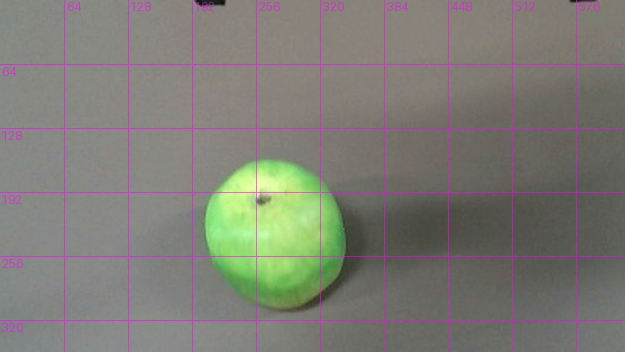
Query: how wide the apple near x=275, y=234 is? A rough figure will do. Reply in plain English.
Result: About 8cm, judging by the image.
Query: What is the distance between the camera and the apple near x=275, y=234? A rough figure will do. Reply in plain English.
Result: Depth: 30cm.
